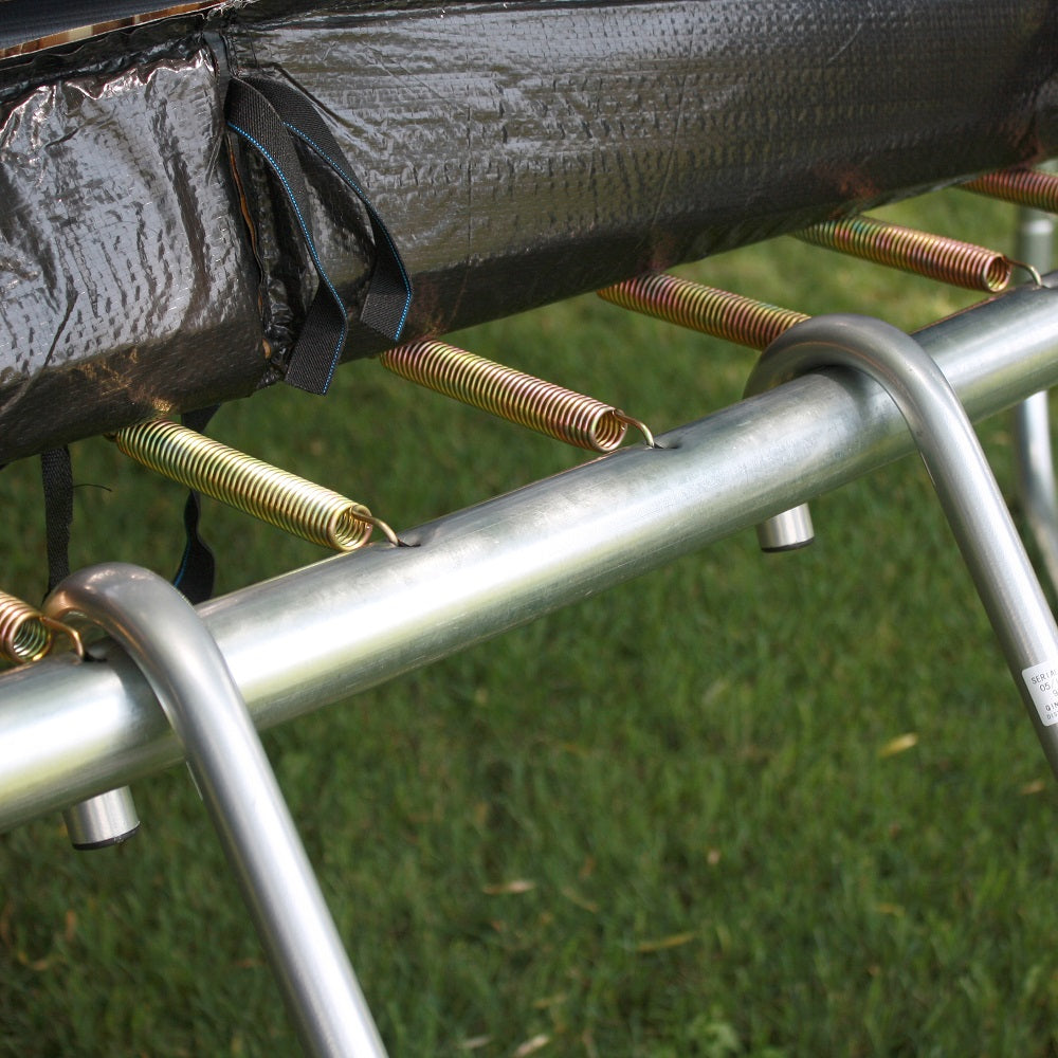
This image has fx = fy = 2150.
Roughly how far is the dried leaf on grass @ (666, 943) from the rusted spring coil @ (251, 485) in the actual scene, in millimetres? That's roughly 1104 millimetres.
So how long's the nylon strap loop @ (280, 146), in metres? Roughly 0.175 metres.
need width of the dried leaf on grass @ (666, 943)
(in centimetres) Just about 1.3 centimetres.
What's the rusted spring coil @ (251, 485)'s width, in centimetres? It's about 2.8 centimetres across.
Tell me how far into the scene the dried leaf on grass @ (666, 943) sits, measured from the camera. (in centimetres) 210.5 centimetres.
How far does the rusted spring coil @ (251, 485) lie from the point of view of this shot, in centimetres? About 112.7 centimetres.
